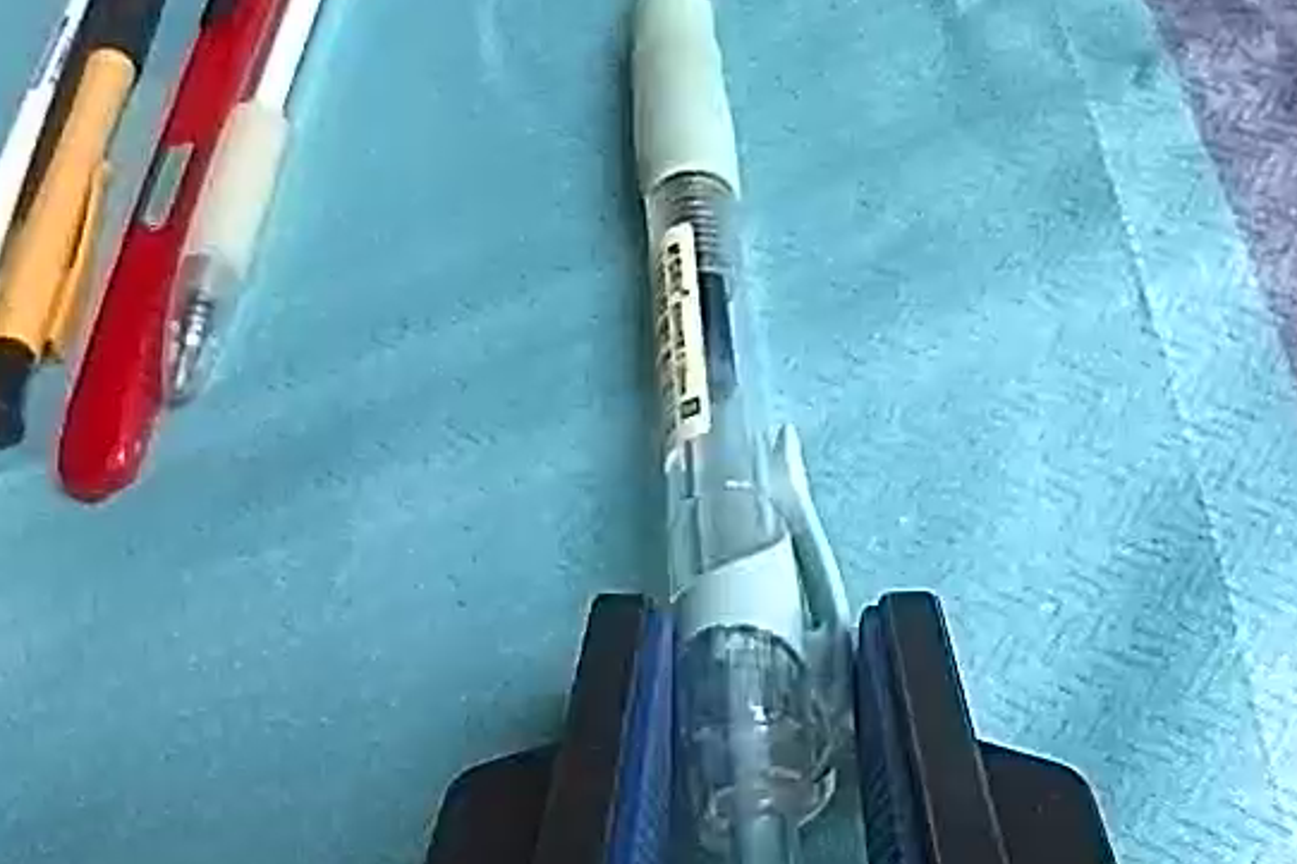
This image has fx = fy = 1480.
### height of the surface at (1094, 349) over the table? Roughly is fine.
About 0 millimeters

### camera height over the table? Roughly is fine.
About 122 millimeters

